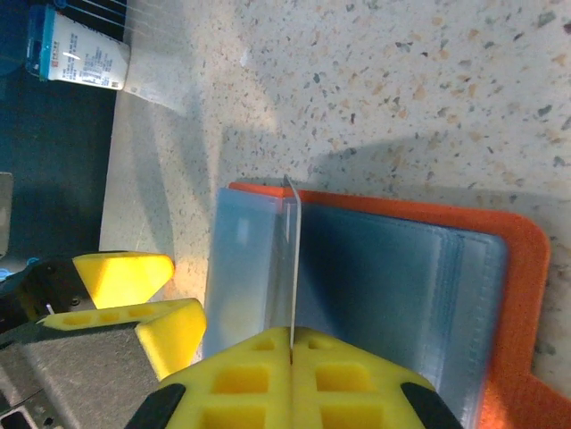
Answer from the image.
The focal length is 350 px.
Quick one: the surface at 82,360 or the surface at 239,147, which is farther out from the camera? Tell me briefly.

The farther one is the surface at 239,147.

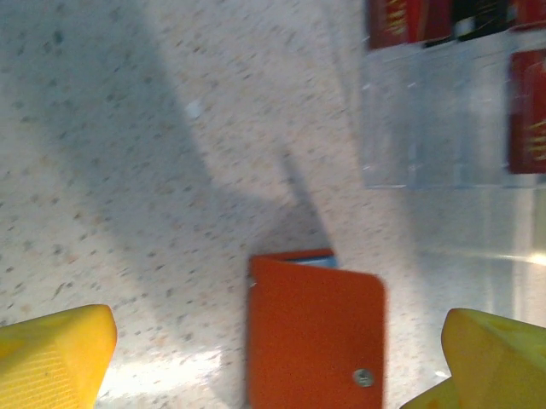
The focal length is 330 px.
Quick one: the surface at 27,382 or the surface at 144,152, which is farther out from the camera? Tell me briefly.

The farther one is the surface at 144,152.

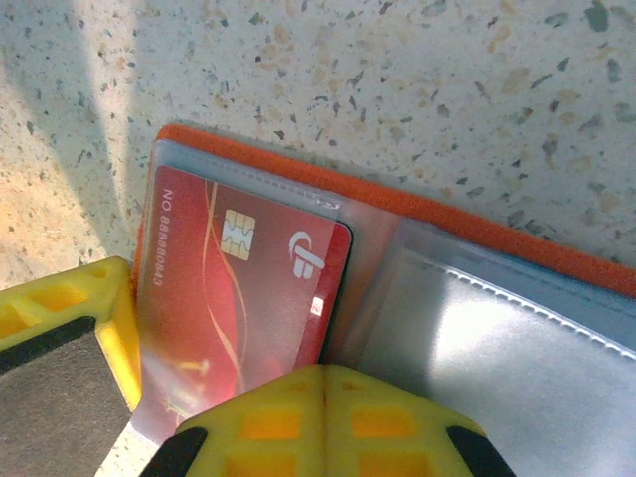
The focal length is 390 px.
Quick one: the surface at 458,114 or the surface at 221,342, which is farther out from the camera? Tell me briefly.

The farther one is the surface at 221,342.

